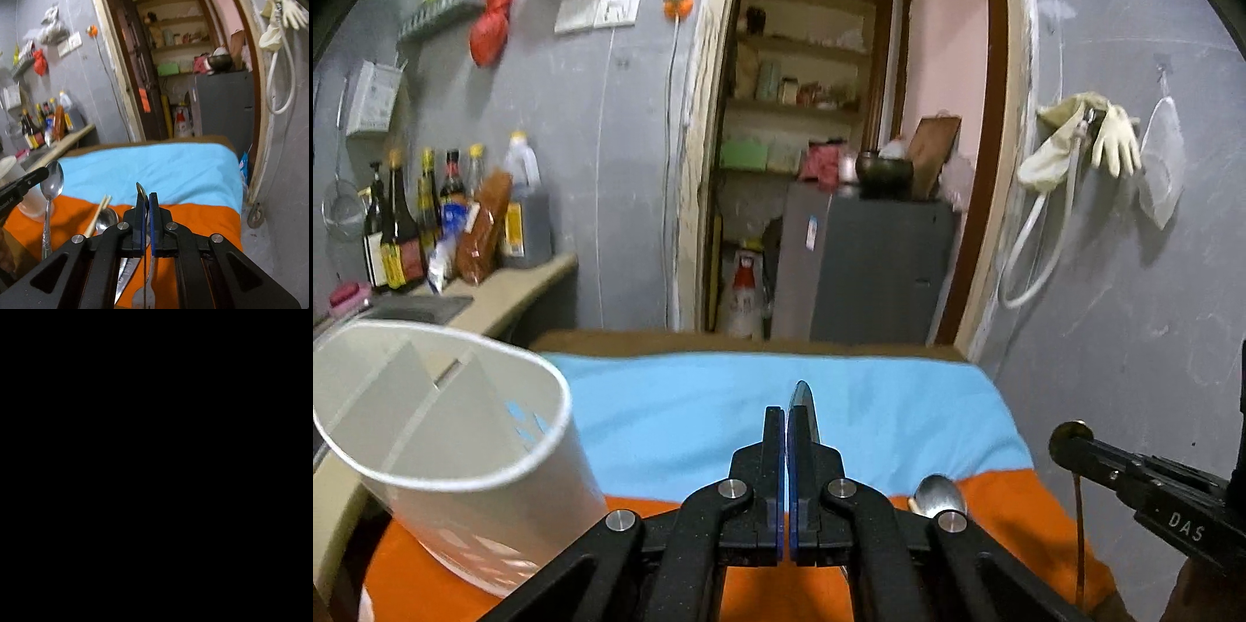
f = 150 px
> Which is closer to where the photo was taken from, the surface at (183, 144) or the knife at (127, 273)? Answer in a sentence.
Weighing the surface at (183, 144) against the knife at (127, 273) for camera distance, the nearer is the knife at (127, 273).
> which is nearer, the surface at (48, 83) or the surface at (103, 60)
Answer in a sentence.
Of the surface at (48, 83) and the surface at (103, 60), the camera is closer to the surface at (103, 60).
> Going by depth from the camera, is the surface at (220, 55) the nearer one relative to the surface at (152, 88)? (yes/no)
Yes.
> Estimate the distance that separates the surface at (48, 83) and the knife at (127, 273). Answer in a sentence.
From the surface at (48, 83) to the knife at (127, 273) it is 102.0 centimetres.
